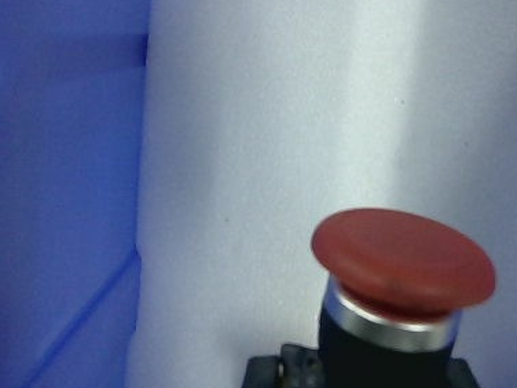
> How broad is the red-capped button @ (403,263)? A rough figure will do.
4 cm
